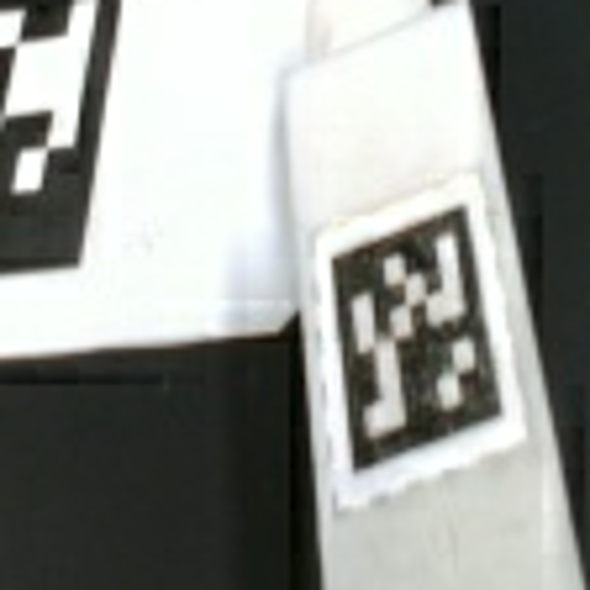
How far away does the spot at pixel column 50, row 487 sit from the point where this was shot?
6.1 in or so.

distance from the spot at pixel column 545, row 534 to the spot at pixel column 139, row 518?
They're about 3.0 in apart.

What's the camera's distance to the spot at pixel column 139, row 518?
Looks like 5.8 in.

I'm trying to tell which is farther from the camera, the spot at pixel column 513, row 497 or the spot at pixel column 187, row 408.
The spot at pixel column 187, row 408, it's more distant.

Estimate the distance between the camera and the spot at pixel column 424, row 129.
Looks like 4.8 in.

